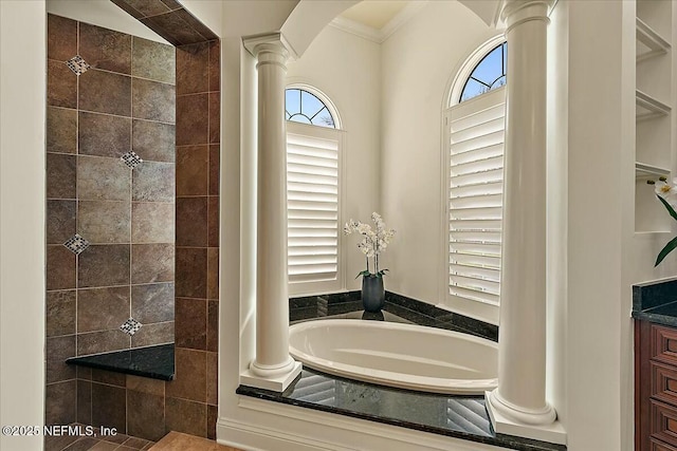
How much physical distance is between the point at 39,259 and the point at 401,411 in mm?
1495

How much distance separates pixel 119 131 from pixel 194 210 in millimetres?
1005

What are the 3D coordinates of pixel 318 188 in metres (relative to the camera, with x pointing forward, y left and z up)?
(2.90, 0.17, 0.32)

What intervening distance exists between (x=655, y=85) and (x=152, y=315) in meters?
3.03

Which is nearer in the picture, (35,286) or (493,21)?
(35,286)

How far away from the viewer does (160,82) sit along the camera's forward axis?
2332 millimetres

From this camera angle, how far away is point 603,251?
1178 mm

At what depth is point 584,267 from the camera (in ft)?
3.99

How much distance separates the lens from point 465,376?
6.83ft

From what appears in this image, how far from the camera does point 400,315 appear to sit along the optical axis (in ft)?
8.64

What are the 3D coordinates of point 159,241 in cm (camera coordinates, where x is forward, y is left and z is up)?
(233, 125, -11)

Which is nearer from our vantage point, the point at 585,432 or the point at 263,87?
the point at 585,432

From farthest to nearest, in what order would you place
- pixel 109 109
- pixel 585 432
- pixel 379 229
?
pixel 379 229, pixel 109 109, pixel 585 432

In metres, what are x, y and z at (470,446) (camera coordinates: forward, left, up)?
(1.32, -0.52, -0.87)

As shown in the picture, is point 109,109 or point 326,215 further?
point 326,215

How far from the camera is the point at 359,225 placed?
9.29 ft

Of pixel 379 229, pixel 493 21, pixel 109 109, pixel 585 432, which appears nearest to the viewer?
pixel 585 432

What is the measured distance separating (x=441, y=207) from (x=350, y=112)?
4.09 feet

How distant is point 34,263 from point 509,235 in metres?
1.43

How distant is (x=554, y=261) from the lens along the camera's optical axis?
1.33m

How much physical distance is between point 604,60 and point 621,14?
152 mm

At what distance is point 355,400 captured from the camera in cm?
155

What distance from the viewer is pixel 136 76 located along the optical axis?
226 centimetres
